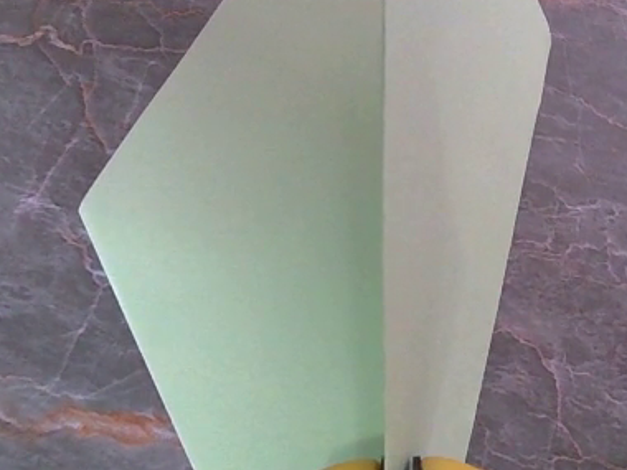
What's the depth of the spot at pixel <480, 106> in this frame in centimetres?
15.3

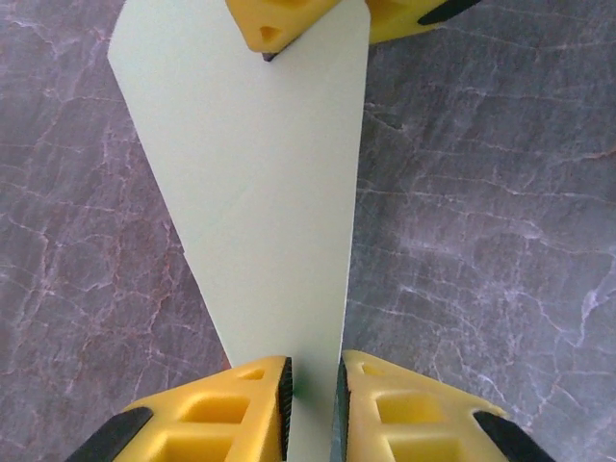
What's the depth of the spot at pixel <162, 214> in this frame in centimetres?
13.7

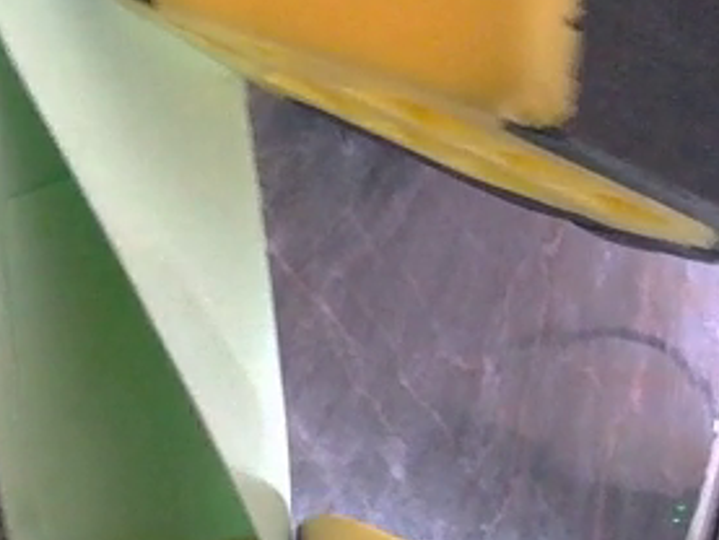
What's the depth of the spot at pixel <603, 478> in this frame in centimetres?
24.5

